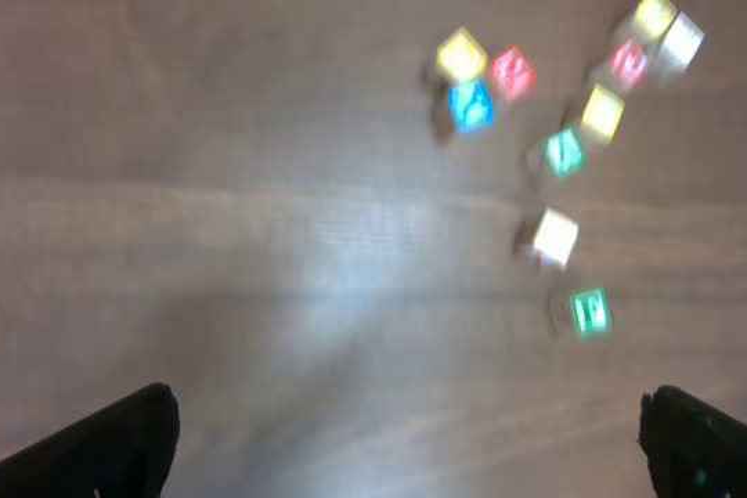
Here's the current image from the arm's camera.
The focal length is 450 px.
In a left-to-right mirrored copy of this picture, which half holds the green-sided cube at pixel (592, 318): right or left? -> left
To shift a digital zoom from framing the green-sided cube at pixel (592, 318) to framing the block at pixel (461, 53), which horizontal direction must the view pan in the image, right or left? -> left
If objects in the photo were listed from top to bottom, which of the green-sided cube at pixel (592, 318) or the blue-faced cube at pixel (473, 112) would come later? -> the green-sided cube
